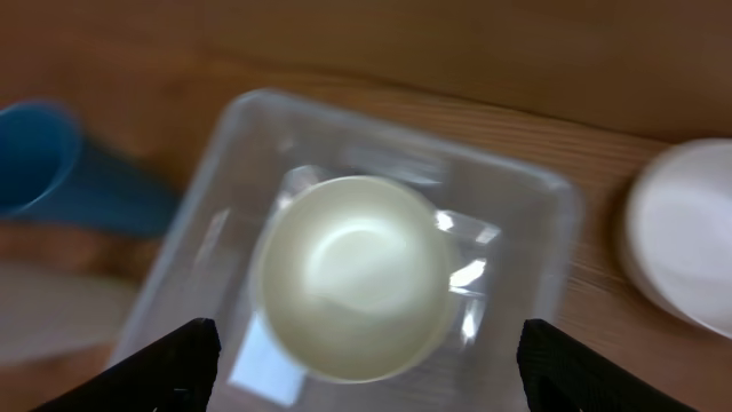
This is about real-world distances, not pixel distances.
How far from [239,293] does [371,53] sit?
291 millimetres

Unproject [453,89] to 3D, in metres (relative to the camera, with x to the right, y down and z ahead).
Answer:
(0.102, -0.129, 0.416)

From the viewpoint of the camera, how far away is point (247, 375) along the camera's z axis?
1.213 feet

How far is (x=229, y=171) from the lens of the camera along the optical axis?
30.0cm

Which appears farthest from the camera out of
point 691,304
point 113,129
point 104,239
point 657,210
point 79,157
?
point 113,129

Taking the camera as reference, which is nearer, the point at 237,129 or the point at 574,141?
the point at 237,129

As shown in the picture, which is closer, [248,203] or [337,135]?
[337,135]

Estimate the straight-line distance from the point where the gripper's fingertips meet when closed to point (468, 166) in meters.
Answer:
0.218

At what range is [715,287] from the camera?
0.348m

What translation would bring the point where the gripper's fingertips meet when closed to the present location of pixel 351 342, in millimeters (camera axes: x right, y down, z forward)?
(-9, 84, 224)

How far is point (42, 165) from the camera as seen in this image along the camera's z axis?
0.992ft

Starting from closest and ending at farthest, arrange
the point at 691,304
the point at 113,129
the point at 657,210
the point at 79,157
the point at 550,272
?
1. the point at 550,272
2. the point at 79,157
3. the point at 691,304
4. the point at 657,210
5. the point at 113,129

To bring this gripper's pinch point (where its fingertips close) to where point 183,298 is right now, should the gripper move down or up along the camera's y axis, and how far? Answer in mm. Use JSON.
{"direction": "down", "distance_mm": 41}

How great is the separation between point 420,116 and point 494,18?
0.136 m

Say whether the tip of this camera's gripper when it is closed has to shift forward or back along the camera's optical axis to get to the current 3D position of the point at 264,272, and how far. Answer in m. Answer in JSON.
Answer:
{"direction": "forward", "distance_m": 0.204}

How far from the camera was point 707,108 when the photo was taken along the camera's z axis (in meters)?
0.327

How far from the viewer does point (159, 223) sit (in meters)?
0.392

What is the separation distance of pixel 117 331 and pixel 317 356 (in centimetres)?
24.9

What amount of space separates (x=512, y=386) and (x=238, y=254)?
27.2 centimetres

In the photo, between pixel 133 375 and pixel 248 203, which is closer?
pixel 133 375

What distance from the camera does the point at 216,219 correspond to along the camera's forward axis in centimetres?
30.6

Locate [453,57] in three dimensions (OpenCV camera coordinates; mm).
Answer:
(90, -146, 369)

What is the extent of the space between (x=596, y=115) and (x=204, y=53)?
1.549 feet

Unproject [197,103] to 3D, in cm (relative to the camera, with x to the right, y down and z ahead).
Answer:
(-20.7, -12.6, 46.2)

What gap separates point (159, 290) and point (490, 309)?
29.3 centimetres

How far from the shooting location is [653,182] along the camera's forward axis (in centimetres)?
37.7

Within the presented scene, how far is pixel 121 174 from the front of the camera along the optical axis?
315mm
